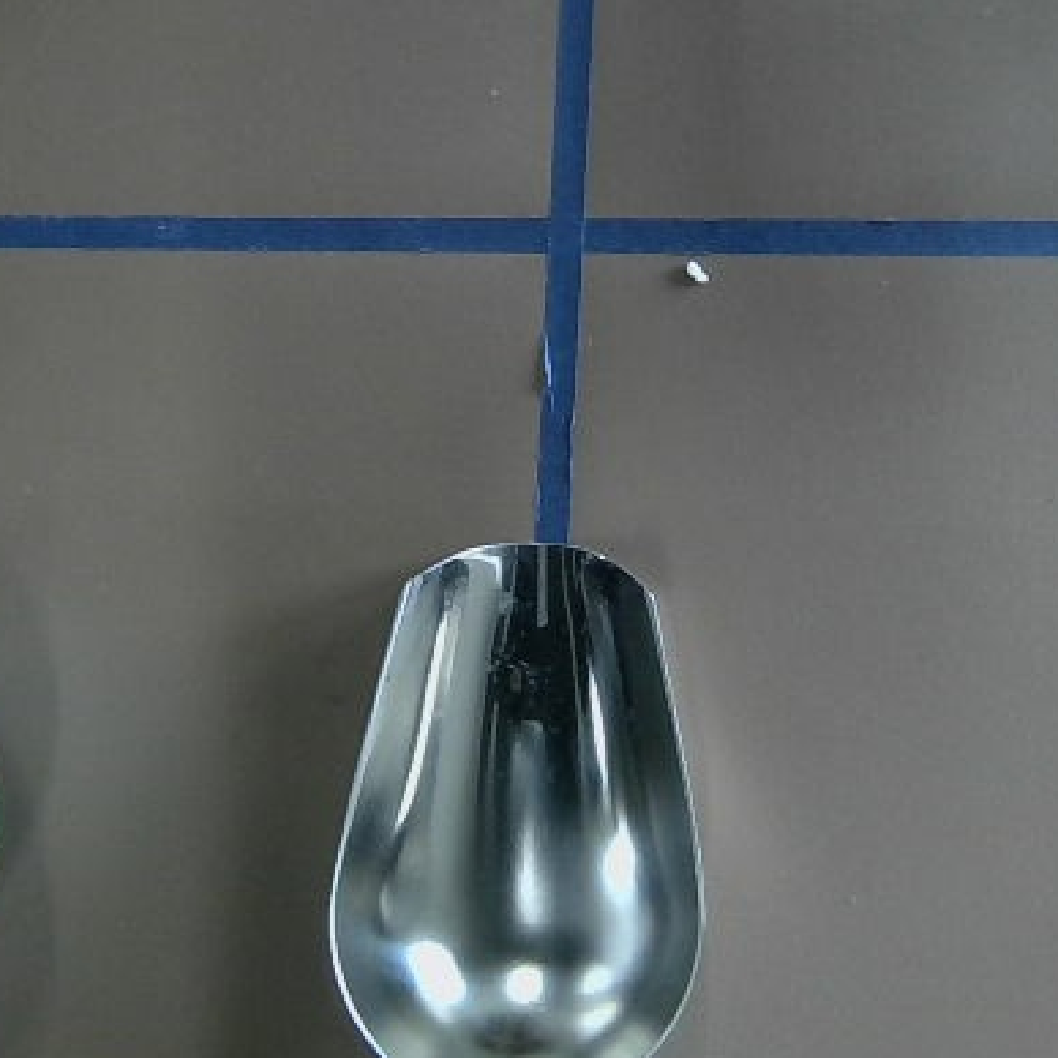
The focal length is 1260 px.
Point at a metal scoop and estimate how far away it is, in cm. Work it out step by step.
Pixel: (514, 903)
Edges: (336, 871), (699, 871)
Size in the image = 699 - 336 = 363 px
Actual size ~ 9.6 cm
Distance from the camera = focal length * actual size / size in the image = 1260 * 9.6 / 363 = 33.3 cm
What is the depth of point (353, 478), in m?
0.373
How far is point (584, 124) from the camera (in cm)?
36.3
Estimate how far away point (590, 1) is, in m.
0.363
